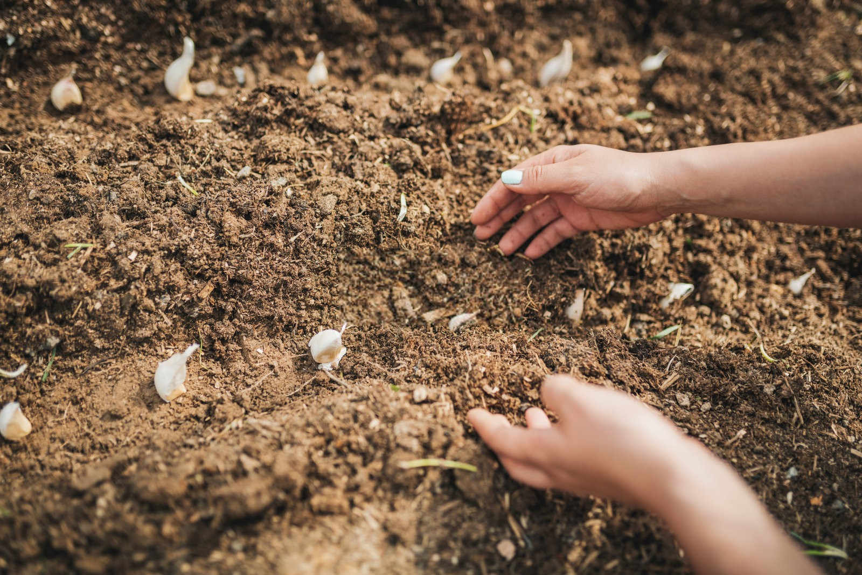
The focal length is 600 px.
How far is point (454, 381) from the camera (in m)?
0.355
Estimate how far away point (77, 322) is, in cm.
35.8
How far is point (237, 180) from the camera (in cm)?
40.7
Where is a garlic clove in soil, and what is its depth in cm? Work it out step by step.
Position in the image: (181, 73)
Endpoints: (176, 98), (187, 36)
Apparent size = √((187 − 176)² + (98 − 36)²) = 63 px
Physical size ≈ 4.8 cm
Depth = focal length × physical size / apparent size = 600 × 4.8 / 63 = 45.7 cm
